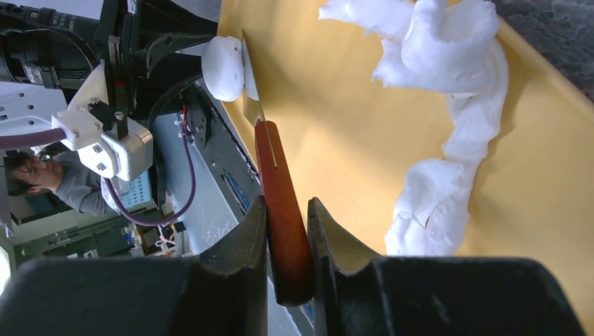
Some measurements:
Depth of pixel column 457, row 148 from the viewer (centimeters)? 12.6 centimeters or so.
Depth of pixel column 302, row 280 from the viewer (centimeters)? 10.2 centimeters or so.
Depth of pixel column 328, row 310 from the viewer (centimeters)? 6.8 centimeters or so.
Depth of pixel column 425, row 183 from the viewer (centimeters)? 14.3 centimeters or so.
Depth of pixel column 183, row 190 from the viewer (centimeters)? 68.2 centimeters or so.
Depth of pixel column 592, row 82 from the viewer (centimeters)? 9.9 centimeters or so.
